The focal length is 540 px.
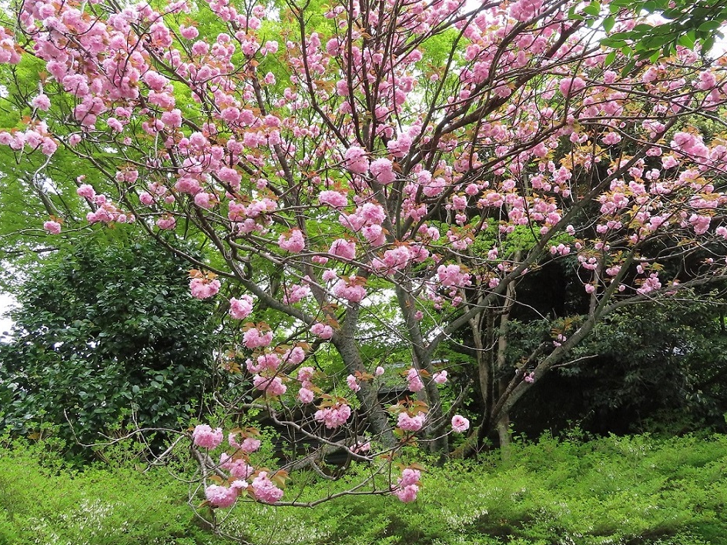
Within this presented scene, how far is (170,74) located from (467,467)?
4.22m

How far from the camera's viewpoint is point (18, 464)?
3.30 meters

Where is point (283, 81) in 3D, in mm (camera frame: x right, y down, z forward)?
(-952, -2308, 6440)

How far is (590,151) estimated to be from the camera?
5.38 metres

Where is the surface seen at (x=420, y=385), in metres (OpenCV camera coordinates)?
(0.35, 0.68, 3.24)

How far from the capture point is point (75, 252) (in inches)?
206

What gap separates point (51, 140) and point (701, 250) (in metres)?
6.73

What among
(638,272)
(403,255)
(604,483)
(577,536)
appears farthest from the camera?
(638,272)

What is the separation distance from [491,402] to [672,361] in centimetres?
217

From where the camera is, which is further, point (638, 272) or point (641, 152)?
point (638, 272)

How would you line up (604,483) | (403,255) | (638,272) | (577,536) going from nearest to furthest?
(403,255), (577,536), (604,483), (638,272)

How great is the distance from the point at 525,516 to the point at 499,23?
12.8 ft

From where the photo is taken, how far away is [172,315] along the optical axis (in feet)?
16.2

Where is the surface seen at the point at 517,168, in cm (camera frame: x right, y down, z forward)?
(151, -101, 514)

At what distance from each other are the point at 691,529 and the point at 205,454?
12.3 feet

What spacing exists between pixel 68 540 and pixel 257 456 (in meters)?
1.45

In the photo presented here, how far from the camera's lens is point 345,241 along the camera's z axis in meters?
2.97

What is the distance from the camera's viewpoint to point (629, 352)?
249 inches

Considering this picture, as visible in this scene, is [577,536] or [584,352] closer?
[577,536]

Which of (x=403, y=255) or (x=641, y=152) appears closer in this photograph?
(x=403, y=255)

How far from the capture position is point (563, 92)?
3920 mm

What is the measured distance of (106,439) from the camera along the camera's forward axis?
14.6 ft

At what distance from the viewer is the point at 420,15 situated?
4.11 metres
